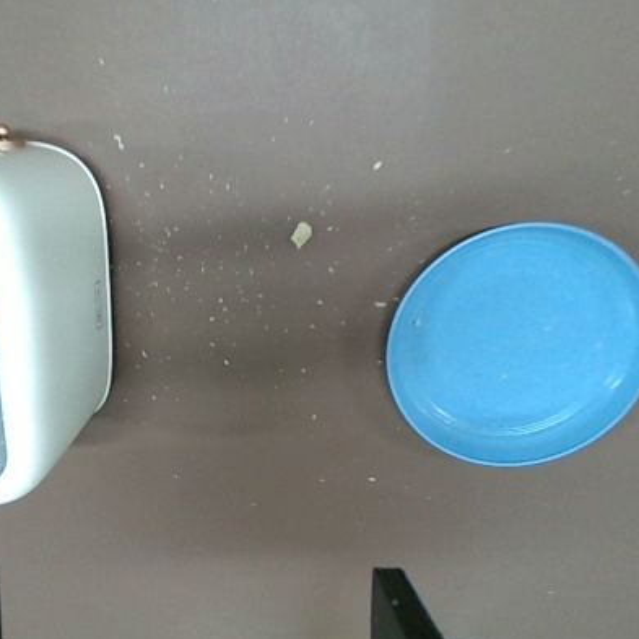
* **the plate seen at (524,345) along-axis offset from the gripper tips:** 33.6 cm
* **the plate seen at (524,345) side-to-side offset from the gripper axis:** right: 24.4 cm
